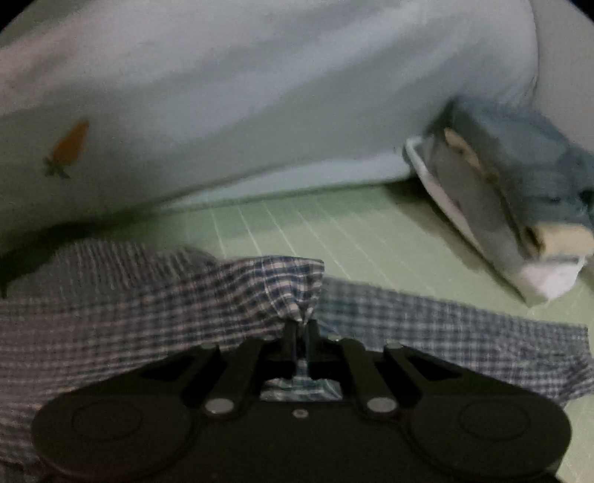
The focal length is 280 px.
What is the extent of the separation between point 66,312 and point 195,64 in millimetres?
288

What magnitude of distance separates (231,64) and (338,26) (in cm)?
11.9

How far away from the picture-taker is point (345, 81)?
26.2 centimetres

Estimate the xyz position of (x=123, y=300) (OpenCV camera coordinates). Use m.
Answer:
(-0.183, 0.044, 0.241)

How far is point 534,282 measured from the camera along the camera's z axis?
9.71 inches

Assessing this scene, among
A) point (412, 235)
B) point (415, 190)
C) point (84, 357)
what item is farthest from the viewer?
point (415, 190)

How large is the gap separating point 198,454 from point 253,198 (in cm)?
37.8

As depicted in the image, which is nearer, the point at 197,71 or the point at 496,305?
the point at 197,71

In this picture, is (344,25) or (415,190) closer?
(344,25)

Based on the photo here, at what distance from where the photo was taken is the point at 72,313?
22.0 centimetres

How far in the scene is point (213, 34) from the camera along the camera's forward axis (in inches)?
7.23

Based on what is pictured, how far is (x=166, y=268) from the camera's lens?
0.27 metres

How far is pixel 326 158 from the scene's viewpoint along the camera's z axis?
358 mm

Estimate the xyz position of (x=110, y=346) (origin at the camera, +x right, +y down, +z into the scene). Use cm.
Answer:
(-18.0, 8.4, 20.6)

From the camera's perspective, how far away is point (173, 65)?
190 mm

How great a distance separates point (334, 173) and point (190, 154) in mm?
208

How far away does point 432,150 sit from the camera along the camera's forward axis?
15.24 inches

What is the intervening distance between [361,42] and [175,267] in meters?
0.32

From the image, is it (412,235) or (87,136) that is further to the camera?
(412,235)

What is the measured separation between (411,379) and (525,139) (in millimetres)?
429

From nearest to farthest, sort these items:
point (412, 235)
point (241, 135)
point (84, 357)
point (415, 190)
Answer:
1. point (84, 357)
2. point (241, 135)
3. point (412, 235)
4. point (415, 190)

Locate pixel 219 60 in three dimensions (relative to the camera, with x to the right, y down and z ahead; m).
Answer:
(-0.077, -0.183, 0.203)

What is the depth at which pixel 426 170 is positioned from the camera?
397 mm
